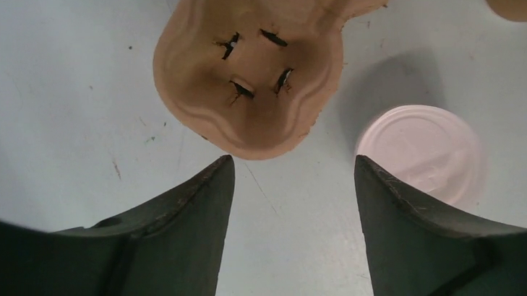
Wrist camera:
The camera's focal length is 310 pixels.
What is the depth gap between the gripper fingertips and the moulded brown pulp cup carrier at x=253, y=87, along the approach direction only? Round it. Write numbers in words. Eight centimetres
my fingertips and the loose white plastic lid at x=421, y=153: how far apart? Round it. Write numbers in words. Thirteen centimetres
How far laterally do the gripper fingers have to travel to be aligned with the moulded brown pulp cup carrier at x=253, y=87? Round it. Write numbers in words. Left by three centimetres
